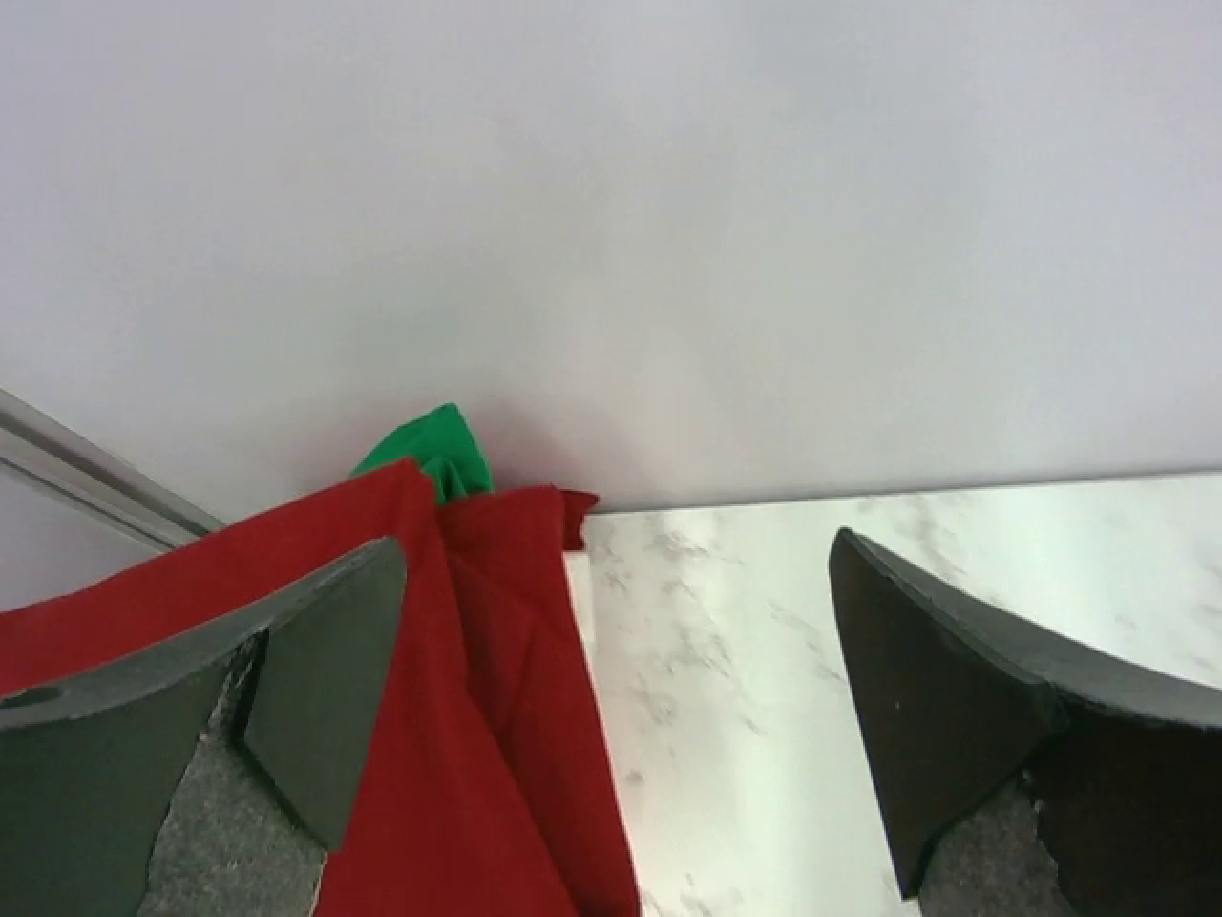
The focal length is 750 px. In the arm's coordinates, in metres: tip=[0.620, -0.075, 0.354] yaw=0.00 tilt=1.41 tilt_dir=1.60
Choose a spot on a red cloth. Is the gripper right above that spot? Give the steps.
Red cloth: pixel (485, 812)
Going straight down, the gripper lands at: (710, 781)
Offset right in the image: about -0.064 m
Offset up in the image: about -0.035 m
Image right, in the arm's axes = (cos(yaw), sin(yaw)) = (cos(0.00), sin(0.00)) = (1.000, 0.000)
Image up, in the arm's axes = (-sin(yaw), cos(yaw)) = (0.000, 1.000)
Move = offset right * image right + offset up * image up = -0.064 * (1.000, 0.000) + (-0.035) * (0.000, 1.000) = (-0.064, -0.035) m
Goal = tip + move = (0.620, -0.075) + (-0.064, -0.035) = (0.556, -0.110) m
Length of the move = sqrt((-0.064)^2 + (-0.035)^2) = 0.073 m
Lined up (within 0.02 m)? 0.073 >= 0.02, so no
